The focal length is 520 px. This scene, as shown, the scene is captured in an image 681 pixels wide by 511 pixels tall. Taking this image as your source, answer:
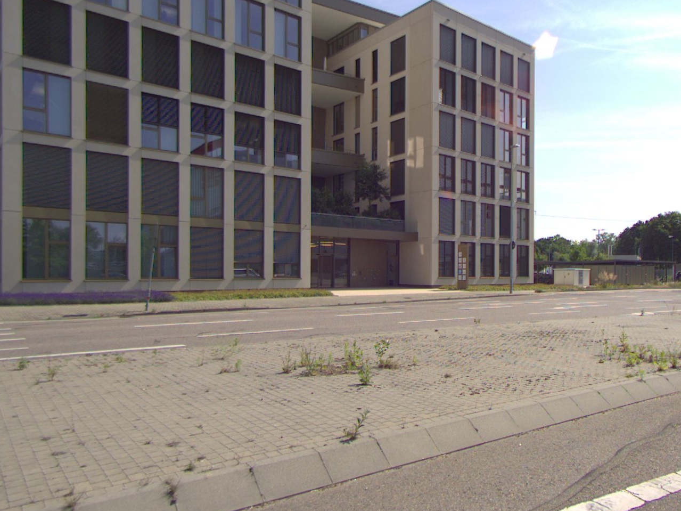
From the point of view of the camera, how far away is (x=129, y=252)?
29867 mm

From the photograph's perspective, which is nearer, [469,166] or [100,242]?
[100,242]

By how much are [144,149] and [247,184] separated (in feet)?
20.8

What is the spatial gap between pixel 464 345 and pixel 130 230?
2573 centimetres

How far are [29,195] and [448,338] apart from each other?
2552cm

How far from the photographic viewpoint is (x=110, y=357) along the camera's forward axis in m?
6.96

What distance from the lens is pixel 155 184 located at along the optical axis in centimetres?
3087

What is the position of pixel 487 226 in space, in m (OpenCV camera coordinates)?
(13.84, -2.63, 48.21)

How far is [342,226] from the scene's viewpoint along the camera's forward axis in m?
40.0

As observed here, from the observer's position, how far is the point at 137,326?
41.3 feet

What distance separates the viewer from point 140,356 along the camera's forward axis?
7.16 m

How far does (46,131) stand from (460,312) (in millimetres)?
22873

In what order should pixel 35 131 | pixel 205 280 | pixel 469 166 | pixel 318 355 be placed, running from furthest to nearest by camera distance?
pixel 469 166
pixel 205 280
pixel 35 131
pixel 318 355

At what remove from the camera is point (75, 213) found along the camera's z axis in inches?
1119

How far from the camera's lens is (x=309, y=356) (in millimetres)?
6394

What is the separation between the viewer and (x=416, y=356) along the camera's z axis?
23.2ft

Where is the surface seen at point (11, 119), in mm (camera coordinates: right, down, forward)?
(-15703, -6239, 26950)

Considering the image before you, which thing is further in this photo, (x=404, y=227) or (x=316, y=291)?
(x=404, y=227)

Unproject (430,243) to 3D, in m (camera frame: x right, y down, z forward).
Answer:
(7.51, -0.98, 43.10)

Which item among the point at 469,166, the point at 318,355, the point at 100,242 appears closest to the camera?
the point at 318,355

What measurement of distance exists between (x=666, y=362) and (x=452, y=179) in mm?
39208

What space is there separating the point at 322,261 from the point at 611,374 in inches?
1828
